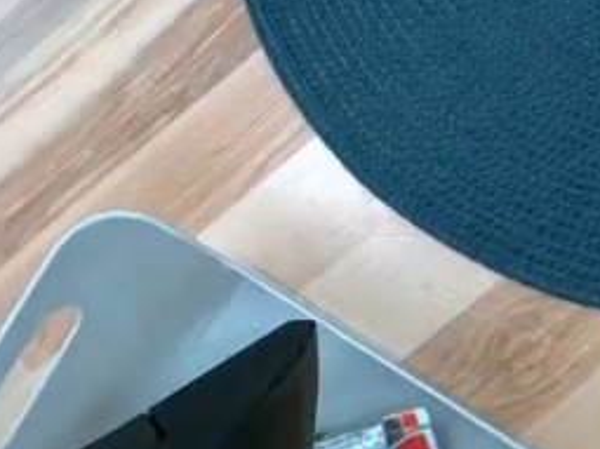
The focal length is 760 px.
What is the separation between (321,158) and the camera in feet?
0.97

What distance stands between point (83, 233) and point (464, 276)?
0.431 feet

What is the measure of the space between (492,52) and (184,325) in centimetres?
15.6

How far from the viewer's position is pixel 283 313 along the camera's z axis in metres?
0.29

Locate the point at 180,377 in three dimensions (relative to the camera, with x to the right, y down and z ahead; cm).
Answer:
(-4.5, 5.9, 30.0)

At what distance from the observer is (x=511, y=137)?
0.28 metres

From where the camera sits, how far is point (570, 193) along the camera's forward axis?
267mm

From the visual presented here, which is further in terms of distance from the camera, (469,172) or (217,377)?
(469,172)

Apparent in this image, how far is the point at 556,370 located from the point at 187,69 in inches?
7.33

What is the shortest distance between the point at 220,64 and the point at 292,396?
0.24 metres

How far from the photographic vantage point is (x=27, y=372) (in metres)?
0.32

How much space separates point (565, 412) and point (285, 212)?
12.7 cm

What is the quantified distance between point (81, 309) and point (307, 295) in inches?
3.20

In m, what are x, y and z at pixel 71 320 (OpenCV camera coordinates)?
(-0.090, 0.039, 0.319)

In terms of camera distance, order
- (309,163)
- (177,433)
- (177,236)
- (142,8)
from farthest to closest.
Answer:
1. (142,8)
2. (309,163)
3. (177,236)
4. (177,433)

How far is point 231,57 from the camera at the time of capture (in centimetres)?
31.2

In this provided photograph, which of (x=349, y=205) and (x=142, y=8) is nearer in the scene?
(x=349, y=205)

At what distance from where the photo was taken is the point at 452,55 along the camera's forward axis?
28.6cm

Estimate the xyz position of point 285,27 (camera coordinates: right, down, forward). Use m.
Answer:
(-0.005, -0.079, 0.306)

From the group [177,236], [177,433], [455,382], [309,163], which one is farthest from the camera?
[309,163]

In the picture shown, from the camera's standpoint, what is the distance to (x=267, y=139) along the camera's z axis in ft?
1.00

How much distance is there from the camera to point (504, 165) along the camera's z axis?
0.902 ft

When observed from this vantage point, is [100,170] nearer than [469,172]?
No
